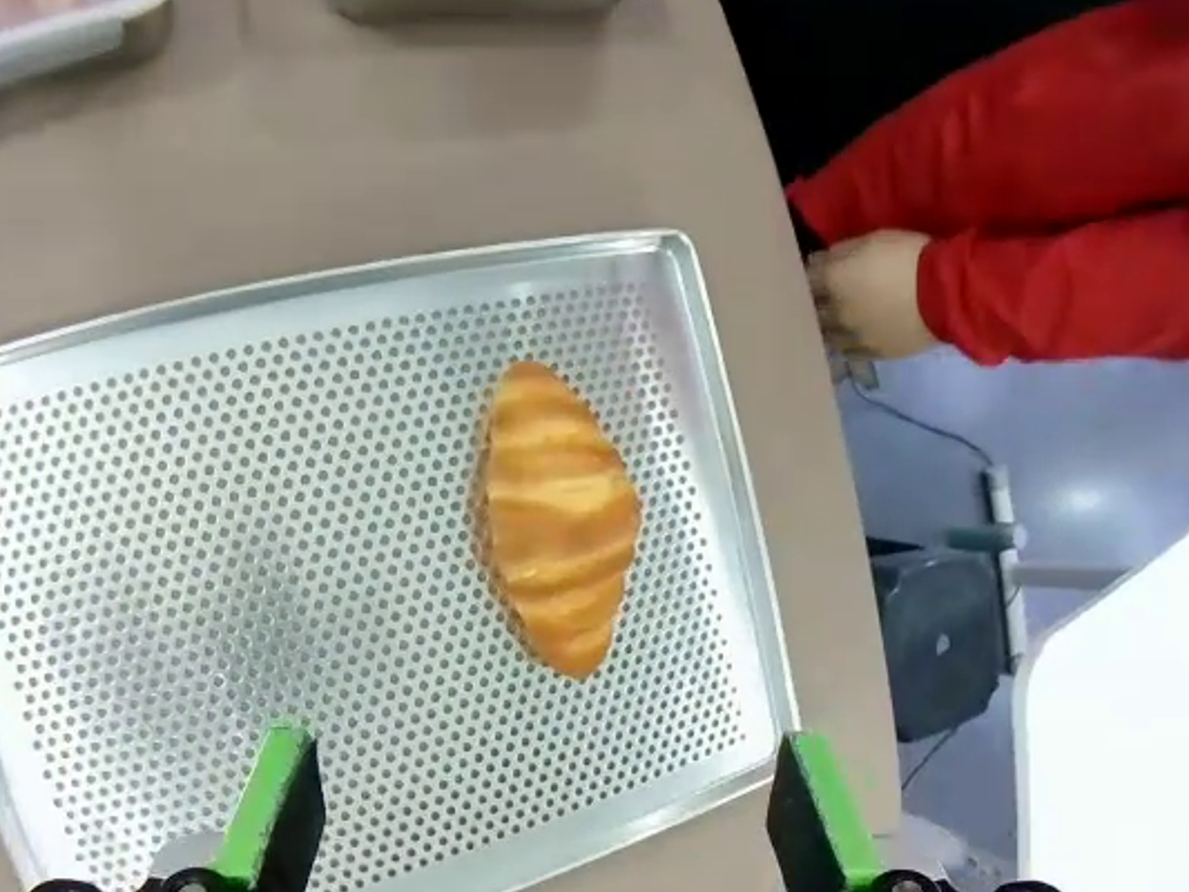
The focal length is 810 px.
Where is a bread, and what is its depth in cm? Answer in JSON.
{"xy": [561, 498], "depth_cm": 34.1}
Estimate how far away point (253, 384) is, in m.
0.341
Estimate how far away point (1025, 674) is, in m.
0.534
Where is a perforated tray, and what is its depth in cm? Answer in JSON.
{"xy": [190, 514], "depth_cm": 33.1}
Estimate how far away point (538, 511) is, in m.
0.342
